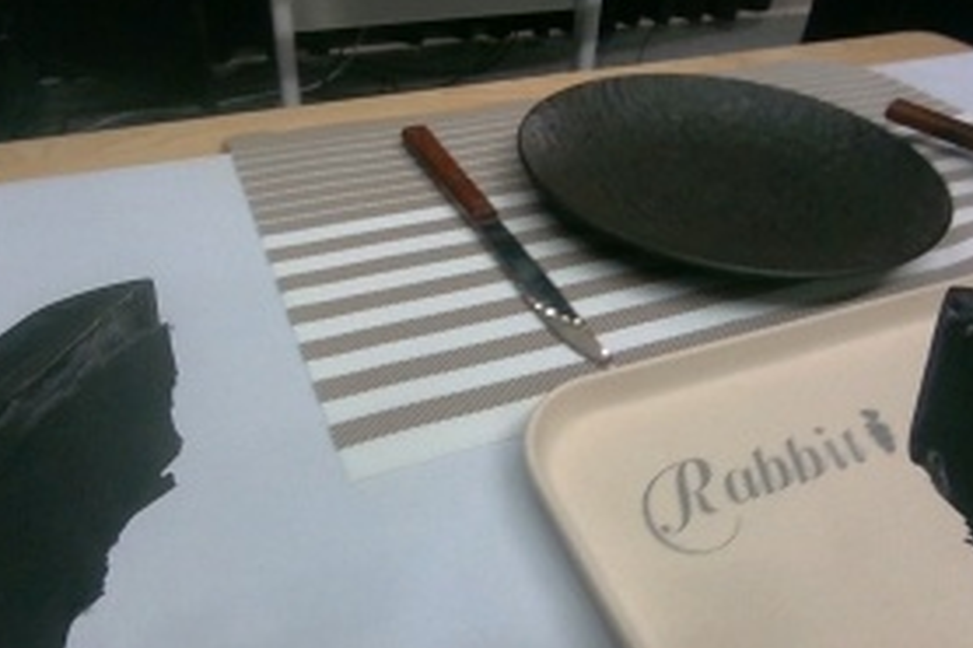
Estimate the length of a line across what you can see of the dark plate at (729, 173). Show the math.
Real size ≈ 20.1 cm
Opposite edges: (521, 146), (950, 207)
Size in the image = √((950 − 521)² + (207 − 146)²) = 433 px
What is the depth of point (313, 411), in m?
0.264
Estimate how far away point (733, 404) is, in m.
0.269
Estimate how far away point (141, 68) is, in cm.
169.6
